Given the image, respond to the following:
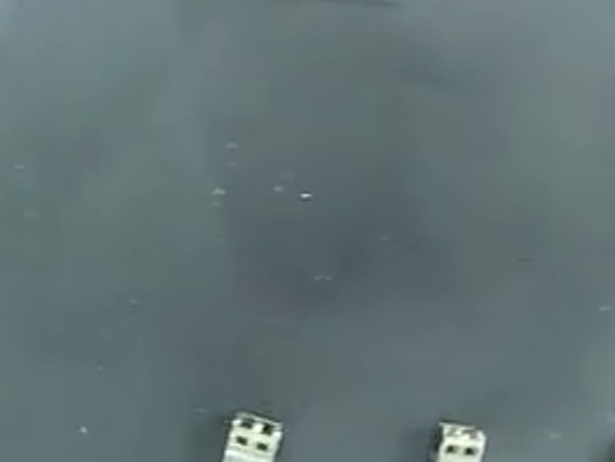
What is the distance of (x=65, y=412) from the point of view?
14.1 cm

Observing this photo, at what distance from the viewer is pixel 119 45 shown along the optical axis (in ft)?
0.583

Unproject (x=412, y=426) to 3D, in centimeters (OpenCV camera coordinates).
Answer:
(3.5, 6.2, 14.5)

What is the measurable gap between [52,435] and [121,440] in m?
0.027

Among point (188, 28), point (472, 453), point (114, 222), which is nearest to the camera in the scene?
point (472, 453)

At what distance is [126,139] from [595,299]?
0.181m

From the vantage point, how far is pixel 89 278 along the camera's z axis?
0.503ft

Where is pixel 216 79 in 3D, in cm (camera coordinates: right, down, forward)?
(-3.2, -5.8, 17.4)

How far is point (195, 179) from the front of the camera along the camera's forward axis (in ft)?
0.536

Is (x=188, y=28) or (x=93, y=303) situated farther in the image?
(x=188, y=28)

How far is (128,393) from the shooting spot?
144 millimetres

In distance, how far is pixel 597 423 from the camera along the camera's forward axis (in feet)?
0.487

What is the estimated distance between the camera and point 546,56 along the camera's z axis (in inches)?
7.34

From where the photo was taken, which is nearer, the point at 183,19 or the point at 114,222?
the point at 114,222

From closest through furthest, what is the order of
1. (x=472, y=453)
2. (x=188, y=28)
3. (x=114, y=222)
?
(x=472, y=453) < (x=114, y=222) < (x=188, y=28)

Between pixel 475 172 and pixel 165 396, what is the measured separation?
0.434ft

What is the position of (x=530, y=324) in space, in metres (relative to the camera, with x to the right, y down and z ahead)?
(0.079, 0.029, 0.156)

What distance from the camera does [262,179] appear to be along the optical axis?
16.4 centimetres

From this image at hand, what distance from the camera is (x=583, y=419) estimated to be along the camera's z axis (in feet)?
0.488

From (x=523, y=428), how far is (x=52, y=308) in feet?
0.556

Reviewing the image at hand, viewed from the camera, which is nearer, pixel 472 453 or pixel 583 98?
pixel 472 453

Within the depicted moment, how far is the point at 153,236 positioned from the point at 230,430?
2.72 inches

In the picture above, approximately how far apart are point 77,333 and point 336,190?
100 millimetres
